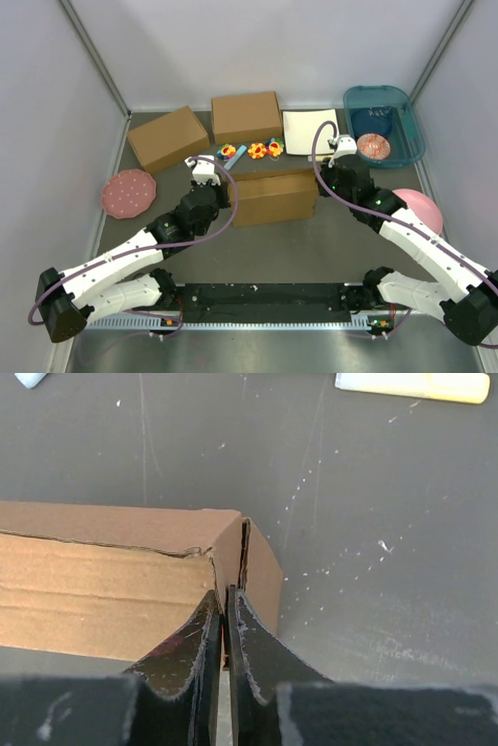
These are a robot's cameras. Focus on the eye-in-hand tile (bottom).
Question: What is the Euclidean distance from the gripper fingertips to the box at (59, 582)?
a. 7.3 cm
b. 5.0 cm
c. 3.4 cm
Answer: a

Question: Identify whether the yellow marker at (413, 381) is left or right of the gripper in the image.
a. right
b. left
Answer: a

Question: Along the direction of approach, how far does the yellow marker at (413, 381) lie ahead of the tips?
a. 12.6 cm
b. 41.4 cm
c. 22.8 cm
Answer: c

